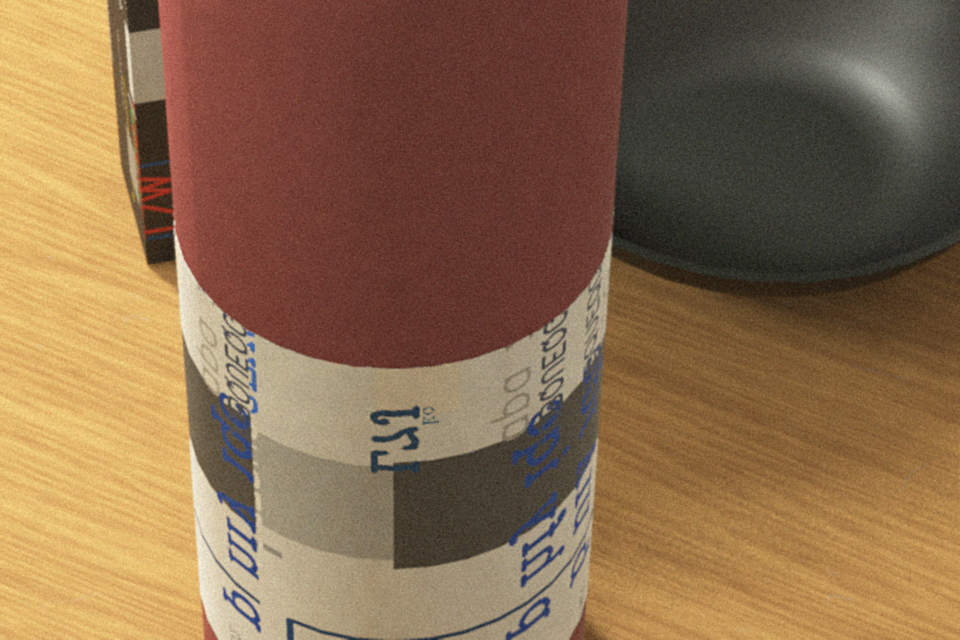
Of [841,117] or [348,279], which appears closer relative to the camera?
[348,279]

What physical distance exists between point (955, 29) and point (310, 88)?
1.165ft

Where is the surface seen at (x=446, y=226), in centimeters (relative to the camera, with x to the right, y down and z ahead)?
(-0.6, -1.7, 59.1)

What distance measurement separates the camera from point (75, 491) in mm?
797

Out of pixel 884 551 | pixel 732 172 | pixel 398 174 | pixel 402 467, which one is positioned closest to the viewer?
pixel 398 174

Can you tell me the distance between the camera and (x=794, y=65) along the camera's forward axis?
2.955 feet

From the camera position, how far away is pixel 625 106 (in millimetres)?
889

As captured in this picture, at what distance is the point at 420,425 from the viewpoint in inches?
24.80

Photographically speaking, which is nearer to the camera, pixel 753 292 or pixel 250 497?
pixel 250 497

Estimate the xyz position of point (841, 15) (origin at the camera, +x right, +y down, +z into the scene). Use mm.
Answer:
(101, -85, 900)

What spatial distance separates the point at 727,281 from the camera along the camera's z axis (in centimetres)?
80.1

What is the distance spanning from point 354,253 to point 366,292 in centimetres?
1.0

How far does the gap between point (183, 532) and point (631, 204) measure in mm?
158

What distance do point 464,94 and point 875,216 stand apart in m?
0.31

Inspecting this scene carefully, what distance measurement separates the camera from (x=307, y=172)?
58.3cm

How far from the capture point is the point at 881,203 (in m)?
0.86

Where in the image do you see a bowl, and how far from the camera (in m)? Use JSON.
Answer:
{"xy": [787, 142], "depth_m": 0.880}

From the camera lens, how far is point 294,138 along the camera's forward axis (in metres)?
0.58
